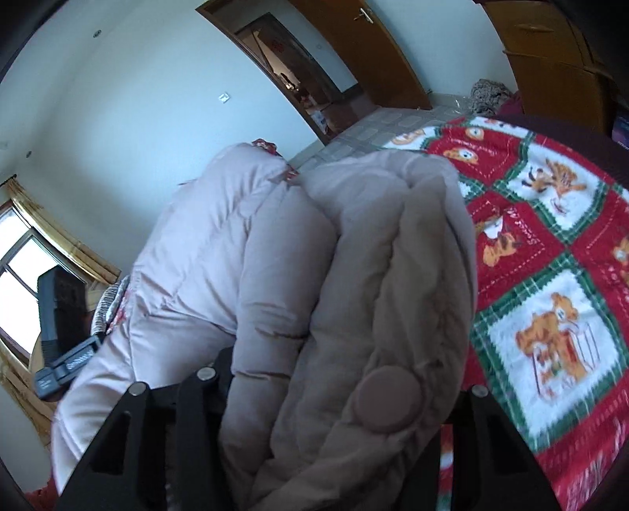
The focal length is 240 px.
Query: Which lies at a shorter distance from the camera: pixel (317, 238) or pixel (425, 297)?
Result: pixel (425, 297)
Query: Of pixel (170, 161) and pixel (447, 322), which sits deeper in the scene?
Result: pixel (170, 161)
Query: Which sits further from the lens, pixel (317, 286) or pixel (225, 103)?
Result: pixel (225, 103)
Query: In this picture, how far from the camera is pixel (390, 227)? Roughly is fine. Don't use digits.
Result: eight centimetres
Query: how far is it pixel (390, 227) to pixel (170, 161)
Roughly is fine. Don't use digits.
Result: two hundred forty-nine centimetres
